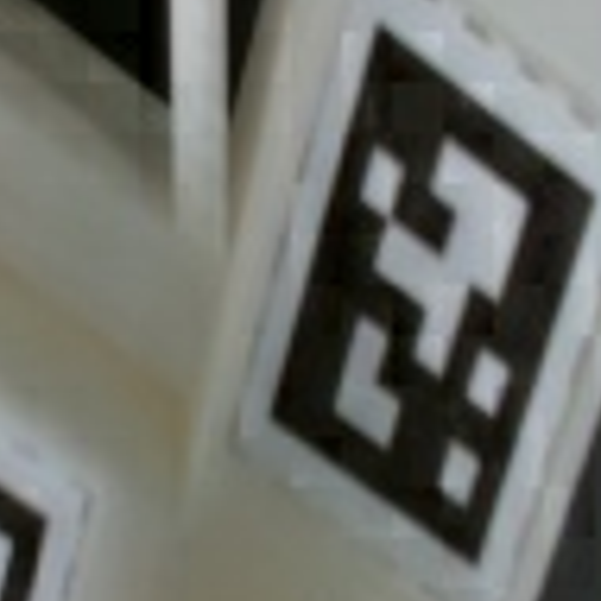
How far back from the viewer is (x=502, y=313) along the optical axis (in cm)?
8.5

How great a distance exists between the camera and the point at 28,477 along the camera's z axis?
82 millimetres

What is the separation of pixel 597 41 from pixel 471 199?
0.038 feet

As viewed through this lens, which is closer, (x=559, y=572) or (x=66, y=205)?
(x=66, y=205)

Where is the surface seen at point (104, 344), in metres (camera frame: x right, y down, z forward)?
(-0.017, 0.002, 0.088)

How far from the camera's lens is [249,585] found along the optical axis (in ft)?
0.28

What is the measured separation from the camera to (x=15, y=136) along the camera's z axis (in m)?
0.09

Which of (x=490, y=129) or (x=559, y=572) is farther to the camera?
(x=559, y=572)

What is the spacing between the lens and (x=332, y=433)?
84mm

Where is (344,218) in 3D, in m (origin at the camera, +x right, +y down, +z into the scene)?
(0.004, -0.004, 0.082)

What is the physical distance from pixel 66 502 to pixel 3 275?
0.01m

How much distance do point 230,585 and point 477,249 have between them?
0.085 ft

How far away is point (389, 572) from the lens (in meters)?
0.09

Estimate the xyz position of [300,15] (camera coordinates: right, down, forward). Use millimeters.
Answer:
(0, -13, 81)

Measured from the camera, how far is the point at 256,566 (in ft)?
0.28

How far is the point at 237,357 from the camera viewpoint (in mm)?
82

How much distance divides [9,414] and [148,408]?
0.01 m

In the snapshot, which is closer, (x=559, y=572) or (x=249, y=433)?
(x=249, y=433)

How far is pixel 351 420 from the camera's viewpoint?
0.08m

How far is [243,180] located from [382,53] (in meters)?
0.01
